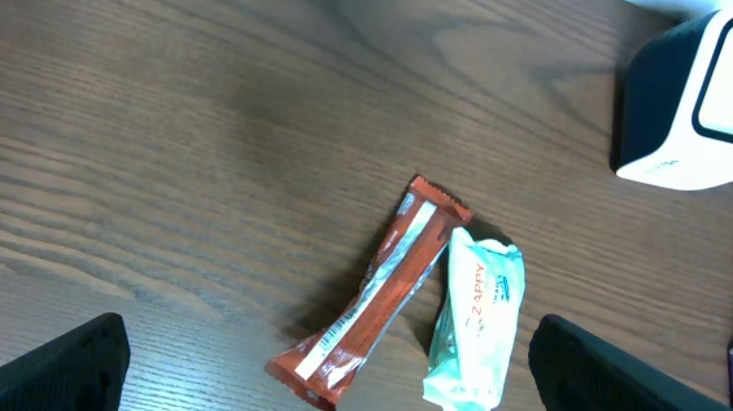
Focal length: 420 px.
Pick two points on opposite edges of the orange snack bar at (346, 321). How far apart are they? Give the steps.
Actual size ~ 17.2 cm
Edges: (296, 393), (440, 190)
Apparent size = sqrt((440 - 296)**2 + (393 - 190)**2) = 249 px
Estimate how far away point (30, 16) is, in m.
0.286
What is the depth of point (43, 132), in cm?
27.8
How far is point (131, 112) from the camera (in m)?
0.290
